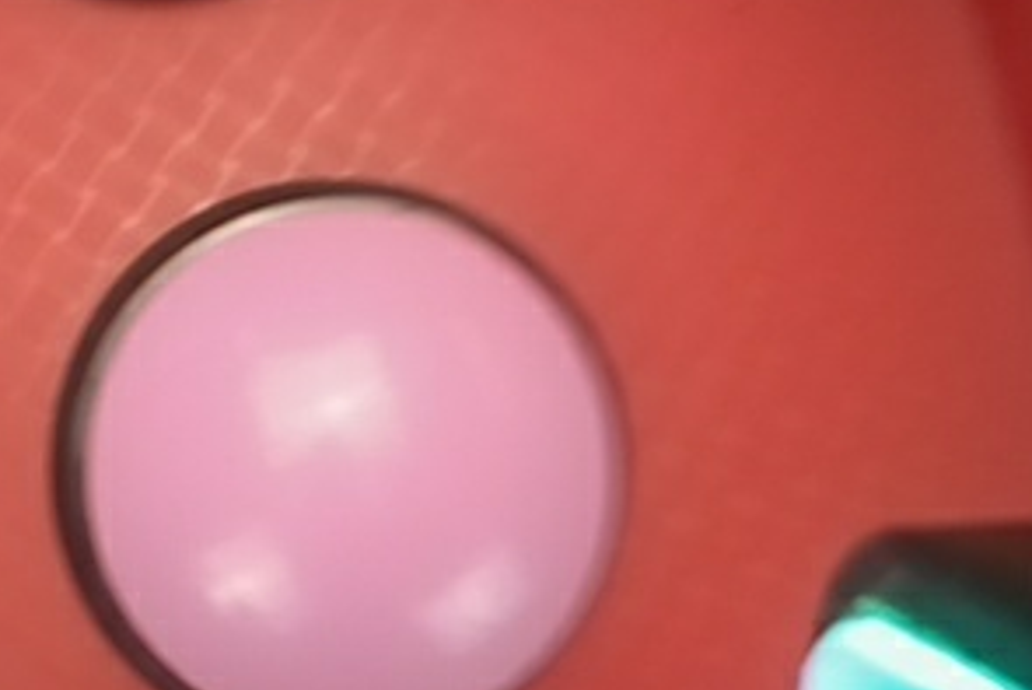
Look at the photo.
The width across the pink button works out to seven centimetres.
The distance between the lens and the pink button is fifteen centimetres.
